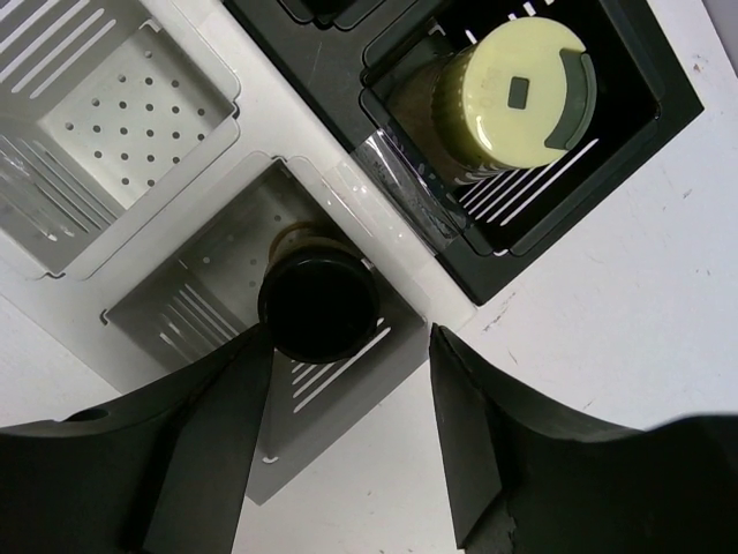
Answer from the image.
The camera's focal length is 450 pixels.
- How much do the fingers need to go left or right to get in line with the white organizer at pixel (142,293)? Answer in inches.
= left 2.8
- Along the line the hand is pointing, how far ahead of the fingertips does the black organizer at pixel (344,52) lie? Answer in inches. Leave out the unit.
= 2.2
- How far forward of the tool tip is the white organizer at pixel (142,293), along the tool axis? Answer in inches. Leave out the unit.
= 0.5
